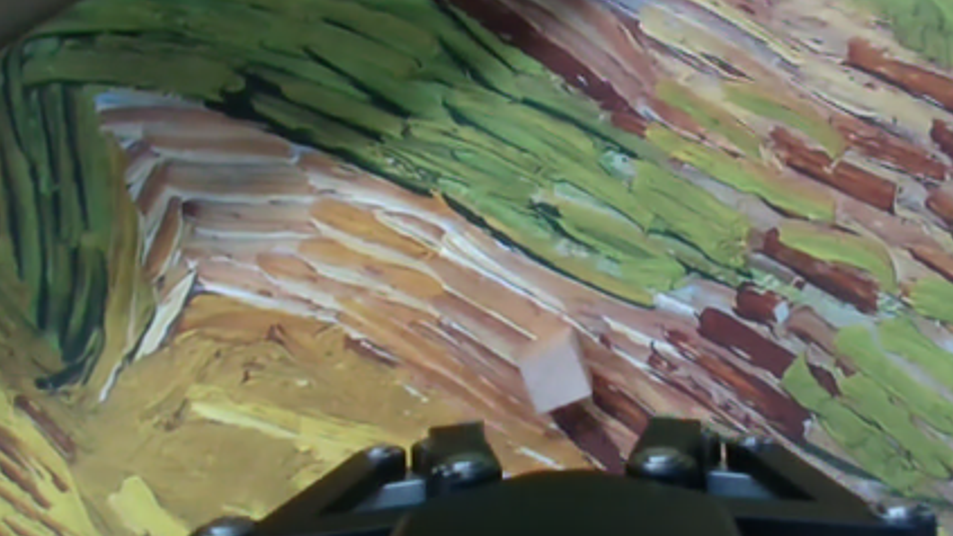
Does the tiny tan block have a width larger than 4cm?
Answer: No.
